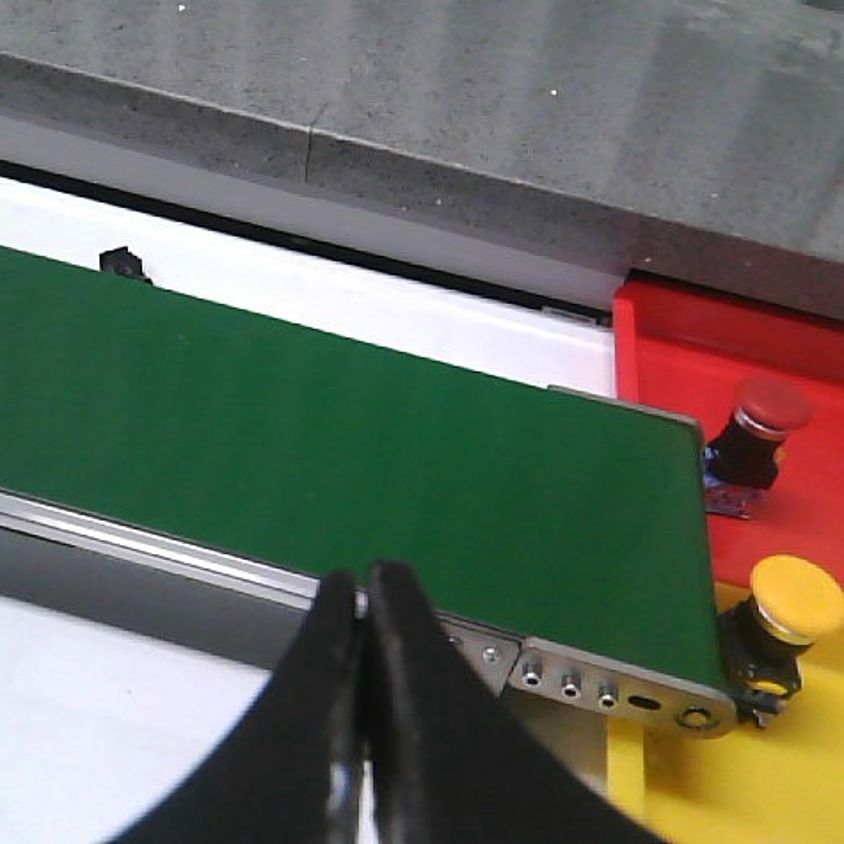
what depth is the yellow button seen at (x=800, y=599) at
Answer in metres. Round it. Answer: 0.35 m
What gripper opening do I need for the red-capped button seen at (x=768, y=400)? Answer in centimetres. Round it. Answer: 4 cm
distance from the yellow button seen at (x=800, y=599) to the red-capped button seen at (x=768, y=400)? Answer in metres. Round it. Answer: 0.13 m
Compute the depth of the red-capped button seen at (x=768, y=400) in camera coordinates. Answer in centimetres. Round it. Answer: 44 cm
